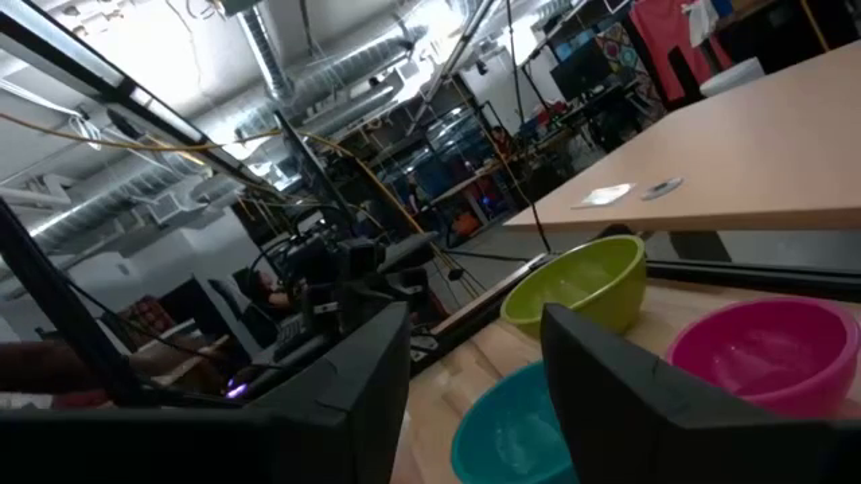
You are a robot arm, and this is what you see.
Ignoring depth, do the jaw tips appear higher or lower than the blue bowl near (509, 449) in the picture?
higher

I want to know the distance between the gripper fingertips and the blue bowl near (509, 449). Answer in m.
about 0.336 m

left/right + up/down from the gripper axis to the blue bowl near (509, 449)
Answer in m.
0.059 m right, 0.257 m down

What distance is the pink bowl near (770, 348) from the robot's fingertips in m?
about 0.328 m

